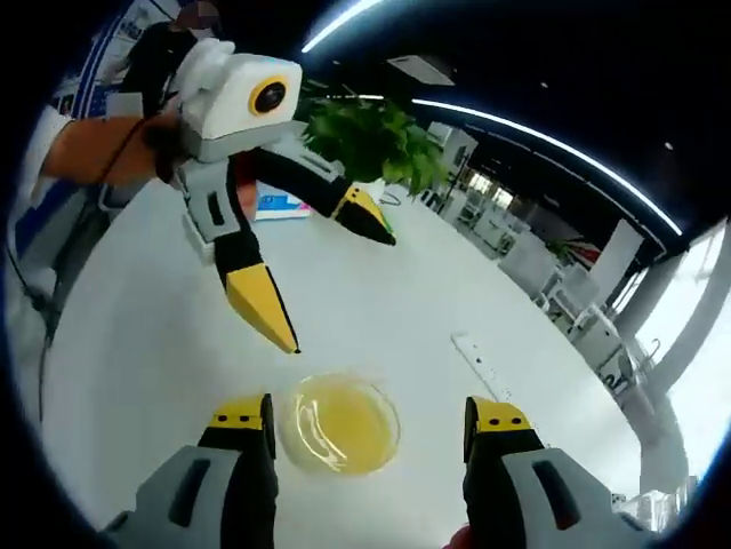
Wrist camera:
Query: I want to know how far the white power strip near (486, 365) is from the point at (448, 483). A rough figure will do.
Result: 22 cm
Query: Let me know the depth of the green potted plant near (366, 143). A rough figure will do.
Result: 44 cm
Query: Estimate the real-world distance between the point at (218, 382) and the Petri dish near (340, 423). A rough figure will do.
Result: 12 cm
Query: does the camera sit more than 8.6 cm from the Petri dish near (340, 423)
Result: Yes
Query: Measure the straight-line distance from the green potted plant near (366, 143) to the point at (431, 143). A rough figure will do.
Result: 14 cm
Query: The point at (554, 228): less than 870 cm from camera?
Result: Yes
